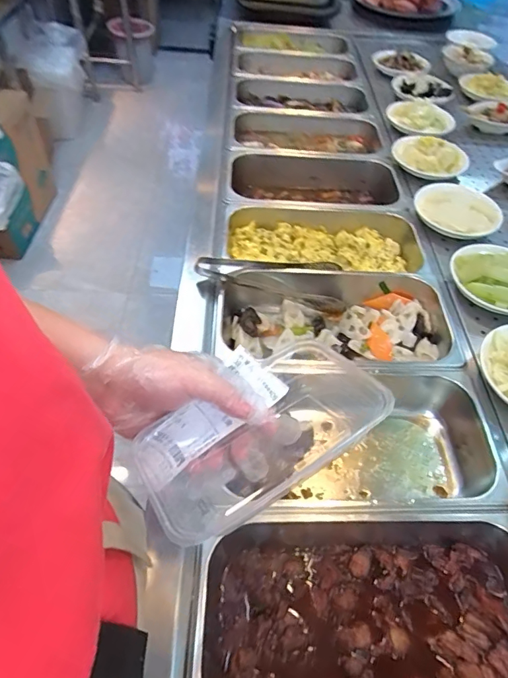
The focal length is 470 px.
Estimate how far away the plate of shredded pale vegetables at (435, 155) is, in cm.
90.7
